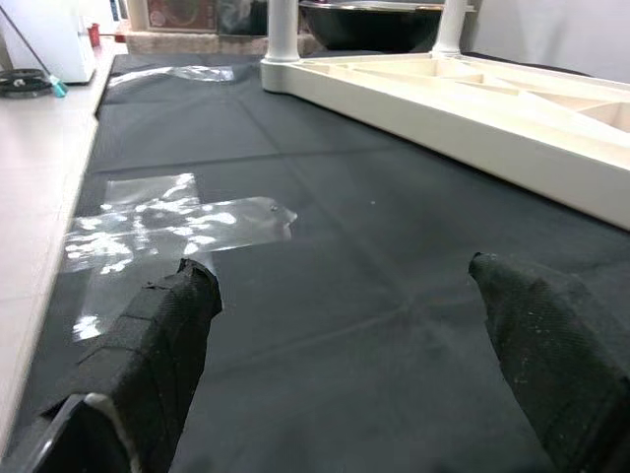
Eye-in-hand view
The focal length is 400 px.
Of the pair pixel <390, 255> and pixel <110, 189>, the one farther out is pixel <110, 189>.
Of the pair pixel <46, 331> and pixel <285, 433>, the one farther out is pixel <46, 331>.
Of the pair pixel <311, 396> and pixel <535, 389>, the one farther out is pixel <311, 396>.
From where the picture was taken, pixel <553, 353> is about 7.3cm away.
